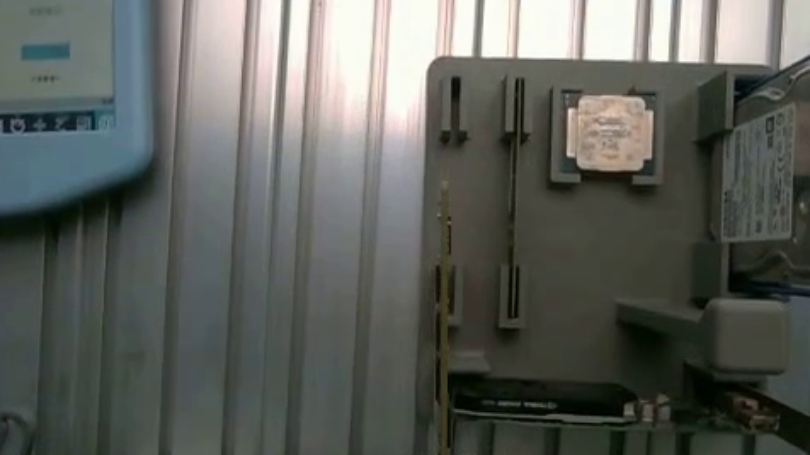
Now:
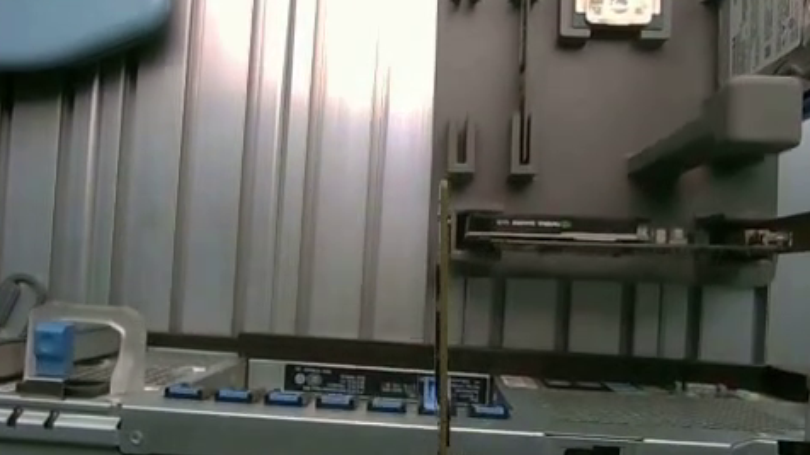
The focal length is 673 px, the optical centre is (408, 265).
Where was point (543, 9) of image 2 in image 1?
[533, 148]
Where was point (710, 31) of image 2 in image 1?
[703, 172]
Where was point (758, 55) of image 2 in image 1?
[749, 223]
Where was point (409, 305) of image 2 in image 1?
[397, 448]
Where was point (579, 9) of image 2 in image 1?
[570, 154]
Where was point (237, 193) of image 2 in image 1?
[224, 333]
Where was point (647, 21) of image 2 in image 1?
[639, 167]
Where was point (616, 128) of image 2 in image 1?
[606, 273]
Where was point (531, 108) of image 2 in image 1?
[520, 258]
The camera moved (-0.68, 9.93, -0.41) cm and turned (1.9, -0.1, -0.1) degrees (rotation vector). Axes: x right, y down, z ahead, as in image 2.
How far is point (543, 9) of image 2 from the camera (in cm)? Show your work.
Match in image 1: (533, 148)
Lens distortion: small
Without the rotation = (533, 148) rotated by (-1.9, 0.1, 0.1) degrees = (534, 171)
Shift in y = 171 − 9 = 162 px
Pixels from centre = 171 − 265 = -94 px
Depth = (focal length × move down − pixels from centre × move ahead) ÷ shift = (673 × 9.93 − (-94) × (-0.41)) ÷ 162 = (6682.89 − 38.54) ÷ 162 = 6644.35 ÷ 162 = 41.0 cm
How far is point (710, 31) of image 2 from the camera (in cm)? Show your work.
Match in image 1: (703, 172)
Lens distortion: small
Without the rotation = (703, 172) rotated by (-1.9, 0.1, 0.1) degrees = (703, 195)
Shift in y = 195 − 31 = 164 px
Pixels from centre = 195 − 265 = -70 px
Depth = (focal length × move down − pixels from centre × move ahead) ÷ shift = (673 × 9.93 − (-70) × (-0.41)) ÷ 164 = (6682.89 − 28.7) ÷ 164 = 6654.19 ÷ 164 = 40.6 cm
